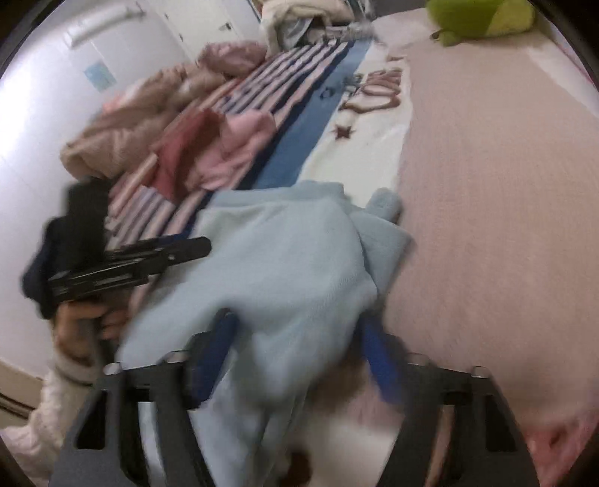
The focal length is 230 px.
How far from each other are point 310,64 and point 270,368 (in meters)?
0.793

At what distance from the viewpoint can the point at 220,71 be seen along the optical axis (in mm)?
734

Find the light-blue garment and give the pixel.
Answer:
(285, 262)

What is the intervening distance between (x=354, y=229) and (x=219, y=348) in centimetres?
9.9

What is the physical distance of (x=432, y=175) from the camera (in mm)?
140

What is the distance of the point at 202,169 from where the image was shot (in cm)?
31.4

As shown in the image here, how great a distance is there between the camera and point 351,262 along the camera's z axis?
0.403 feet

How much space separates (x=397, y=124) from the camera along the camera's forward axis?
0.822ft

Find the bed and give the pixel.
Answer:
(505, 225)

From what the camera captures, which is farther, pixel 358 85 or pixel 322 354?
pixel 358 85

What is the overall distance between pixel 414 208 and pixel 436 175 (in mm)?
32

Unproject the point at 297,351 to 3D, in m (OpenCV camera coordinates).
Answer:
(0.001, 0.049, 0.109)

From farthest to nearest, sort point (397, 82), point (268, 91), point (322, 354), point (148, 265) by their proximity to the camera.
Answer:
point (268, 91), point (397, 82), point (148, 265), point (322, 354)

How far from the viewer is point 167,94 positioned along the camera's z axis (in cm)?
72.6

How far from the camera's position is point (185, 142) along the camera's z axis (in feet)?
0.949

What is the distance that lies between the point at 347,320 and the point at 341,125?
0.928 ft

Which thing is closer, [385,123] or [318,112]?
[385,123]

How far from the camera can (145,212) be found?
383 millimetres

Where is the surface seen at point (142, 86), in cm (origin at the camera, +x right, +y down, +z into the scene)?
(-75.4, -82.5, 71.1)
